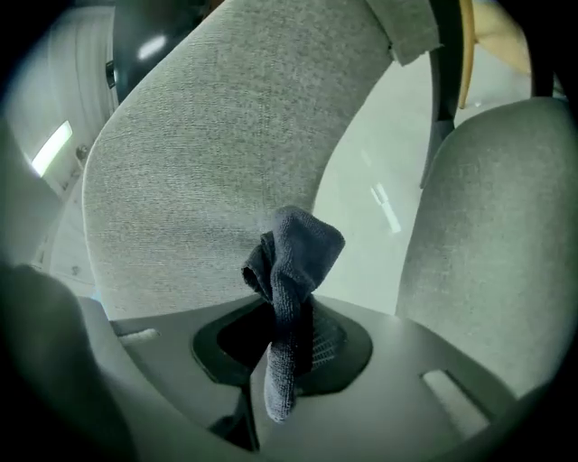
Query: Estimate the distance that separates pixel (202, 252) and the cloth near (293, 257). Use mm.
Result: 81 mm
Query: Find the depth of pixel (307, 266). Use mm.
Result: 94 mm
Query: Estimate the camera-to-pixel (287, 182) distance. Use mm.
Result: 112 mm
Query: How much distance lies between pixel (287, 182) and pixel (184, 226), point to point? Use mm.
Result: 93 mm
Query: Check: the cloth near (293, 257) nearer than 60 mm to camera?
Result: no
